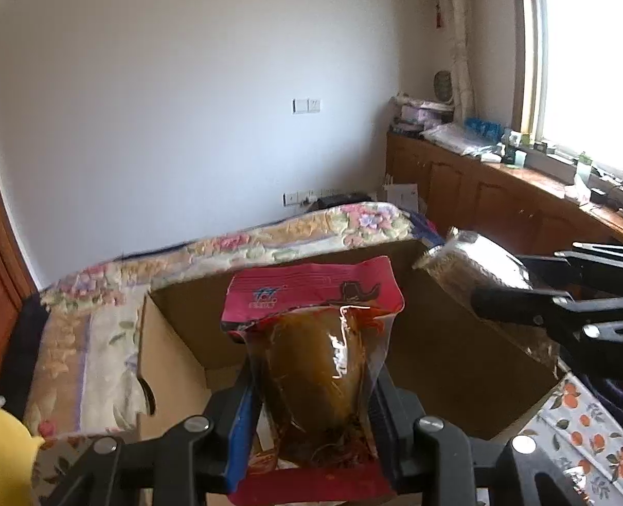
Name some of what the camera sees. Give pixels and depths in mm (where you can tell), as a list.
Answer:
- open cardboard box (446,353): 318 mm
- red pouch (318,363): 93 mm
- orange-print sheet (590,445)

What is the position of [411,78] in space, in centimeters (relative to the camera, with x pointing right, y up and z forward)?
(69.0, 124.3, 190.2)

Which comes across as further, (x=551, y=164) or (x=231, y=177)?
(x=231, y=177)

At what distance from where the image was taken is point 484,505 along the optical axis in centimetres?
17.7

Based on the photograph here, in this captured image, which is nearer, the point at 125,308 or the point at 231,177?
the point at 125,308

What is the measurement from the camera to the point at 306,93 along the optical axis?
1.727m

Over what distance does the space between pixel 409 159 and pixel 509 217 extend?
807mm

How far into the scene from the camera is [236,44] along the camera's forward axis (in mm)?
1430

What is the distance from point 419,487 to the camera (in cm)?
5.8

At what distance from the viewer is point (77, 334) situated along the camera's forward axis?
66.4 cm

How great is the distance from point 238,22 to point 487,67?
1467 mm

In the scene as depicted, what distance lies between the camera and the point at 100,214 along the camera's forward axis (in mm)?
1547

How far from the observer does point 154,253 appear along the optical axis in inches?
42.57

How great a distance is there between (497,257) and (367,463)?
0.134 m

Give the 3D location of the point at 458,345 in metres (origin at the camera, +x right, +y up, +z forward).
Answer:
(0.156, -0.096, 0.300)

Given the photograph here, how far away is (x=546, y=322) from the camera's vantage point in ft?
0.364

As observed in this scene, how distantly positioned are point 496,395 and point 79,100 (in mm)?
1964

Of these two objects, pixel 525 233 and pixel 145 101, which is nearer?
pixel 525 233
